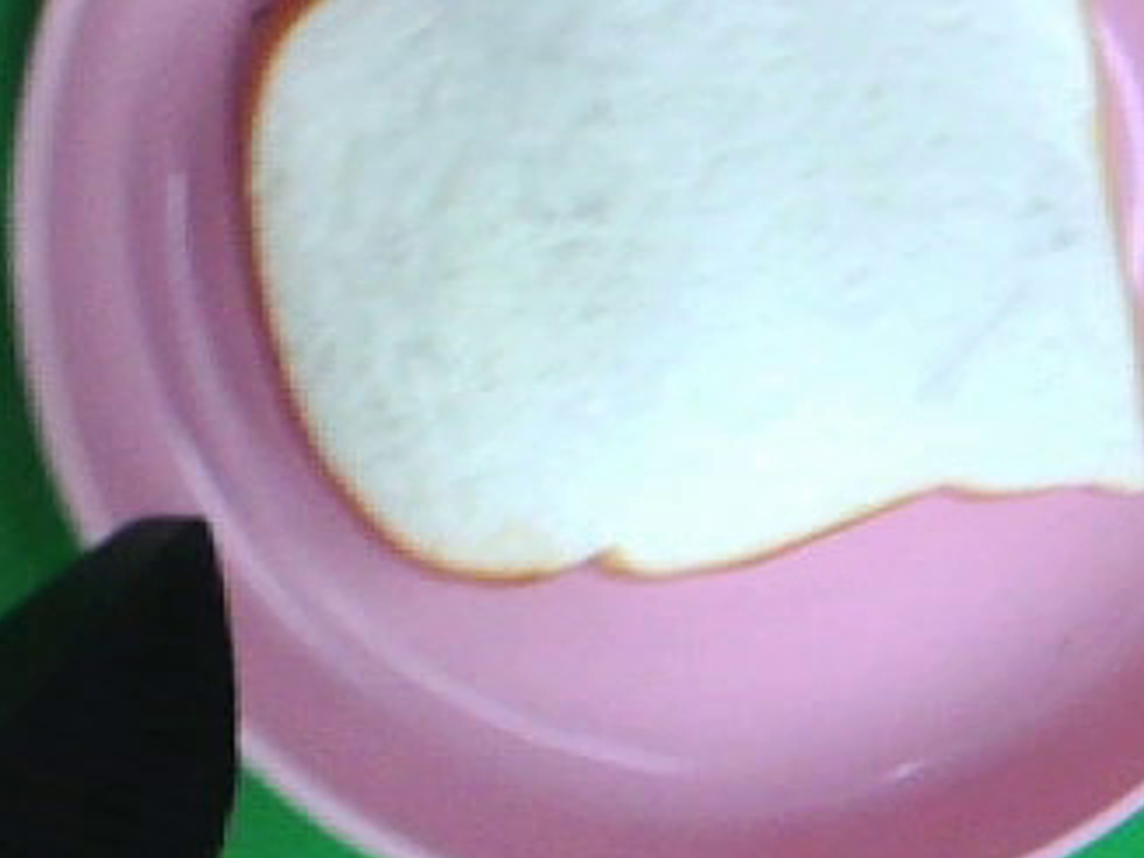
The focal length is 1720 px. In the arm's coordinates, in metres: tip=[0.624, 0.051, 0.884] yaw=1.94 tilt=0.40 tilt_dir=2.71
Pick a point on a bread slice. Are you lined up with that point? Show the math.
Bread slice: at (704, 197)
Going straight down, the gripper lands at: (468, 326)
Error right in the image ≈ 0.033 m
Error up in the image ≈ 0.018 m
Image right, in the arm's axes = (cos(yaw), sin(yaw)) = (cos(1.94), sin(1.94)) = (-0.361, 0.933)
Image up, in the arm's axes = (-sin(yaw), cos(yaw)) = (-0.933, -0.361)
Move = error right * image right + error up * image up = 0.033 * (-0.361, 0.933) + 0.018 * (-0.933, -0.361) = (-0.029, 0.024) m
Target = tip + move = (0.624, 0.051) + (-0.029, 0.024) = (0.595, 0.075) m
Length of the move = sqrt((-0.029)^2 + 0.024^2) = 0.038 m
Lined up (within 0.02 m)? 0.038 >= 0.02, so no
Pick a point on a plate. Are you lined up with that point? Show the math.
Plate: at (162, 43)
Going straight down, the gripper lands at: (468, 326)
Error right in the image ≈ -0.039 m
Error up in the image ≈ 0.038 m
Image right, in the arm's axes = (cos(yaw), sin(yaw)) = (cos(1.94), sin(1.94)) = (-0.361, 0.933)
Image up, in the arm's axes = (-sin(yaw), cos(yaw)) = (-0.933, -0.361)
Move = error right * image right + error up * image up = -0.039 * (-0.361, 0.933) + 0.038 * (-0.933, -0.361) = (-0.021, -0.050) m
Target = tip + move = (0.624, 0.051) + (-0.021, -0.050) = (0.603, 0.001) m
Length of the move = sqrt((-0.021)^2 + (-0.050)^2) = 0.054 m
Lined up (within 0.02 m)? 0.054 >= 0.02, so no
